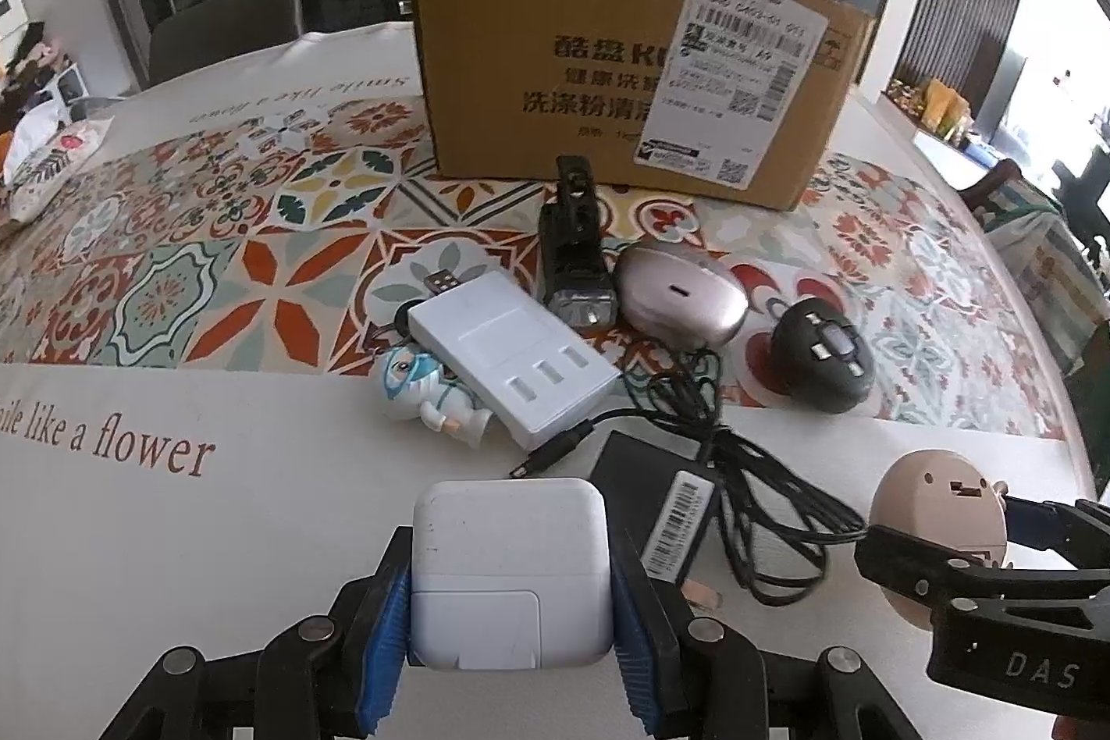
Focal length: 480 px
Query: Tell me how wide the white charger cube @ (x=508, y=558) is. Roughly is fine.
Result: The real-world width of the white charger cube @ (x=508, y=558) is close to 4 centimetres.
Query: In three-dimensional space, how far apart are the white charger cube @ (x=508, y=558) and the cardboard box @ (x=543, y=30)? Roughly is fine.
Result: The Euclidean distance from the white charger cube @ (x=508, y=558) to the cardboard box @ (x=543, y=30) measures 22 centimetres.
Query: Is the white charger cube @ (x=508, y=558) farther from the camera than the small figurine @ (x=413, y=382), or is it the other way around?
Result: Of the two, the white charger cube @ (x=508, y=558) and the small figurine @ (x=413, y=382), the farther is the small figurine.
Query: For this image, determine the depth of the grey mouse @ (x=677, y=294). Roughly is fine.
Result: Along the camera's viewing axis, the grey mouse @ (x=677, y=294) is 18 centimetres out.
